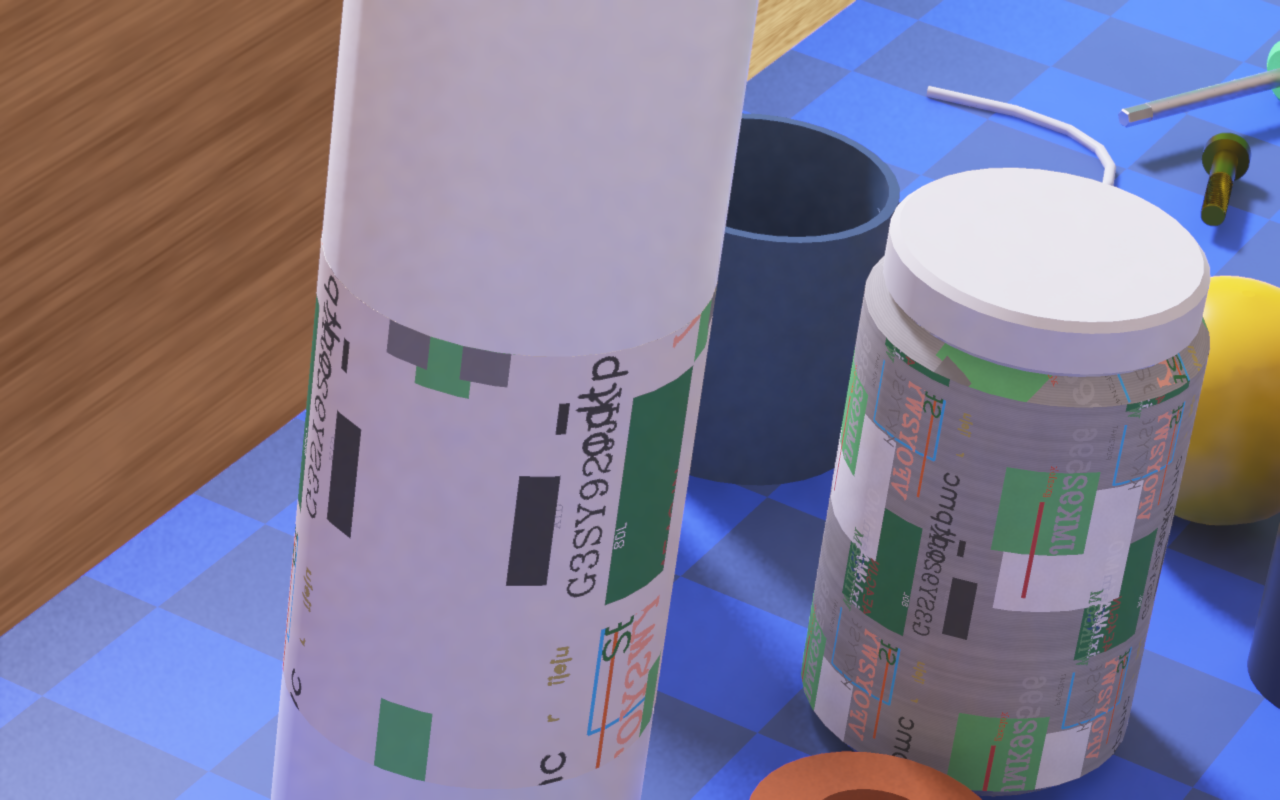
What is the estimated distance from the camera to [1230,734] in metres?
1.088

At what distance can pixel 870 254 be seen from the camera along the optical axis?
1140 mm

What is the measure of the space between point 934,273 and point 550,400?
0.123 meters

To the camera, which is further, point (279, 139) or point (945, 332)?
point (279, 139)

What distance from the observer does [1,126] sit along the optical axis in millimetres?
1512

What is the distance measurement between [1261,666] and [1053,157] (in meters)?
0.288

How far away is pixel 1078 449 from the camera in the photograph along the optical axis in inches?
39.13

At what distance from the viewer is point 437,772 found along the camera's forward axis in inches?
37.88

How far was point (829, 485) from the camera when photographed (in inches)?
45.96

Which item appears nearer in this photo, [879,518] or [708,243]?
[708,243]

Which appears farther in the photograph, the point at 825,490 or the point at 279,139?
the point at 279,139

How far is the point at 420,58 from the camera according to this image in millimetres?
878

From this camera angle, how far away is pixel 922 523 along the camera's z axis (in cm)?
101.2

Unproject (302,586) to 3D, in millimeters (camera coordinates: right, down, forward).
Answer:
(-77, 42, 968)

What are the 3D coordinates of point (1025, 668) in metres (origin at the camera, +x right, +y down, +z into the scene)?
(0.093, 0.065, 1.026)

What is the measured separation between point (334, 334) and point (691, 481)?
24.8 centimetres

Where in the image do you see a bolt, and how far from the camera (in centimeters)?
(1222, 172), 133.0 centimeters

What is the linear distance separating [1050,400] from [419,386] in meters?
0.160
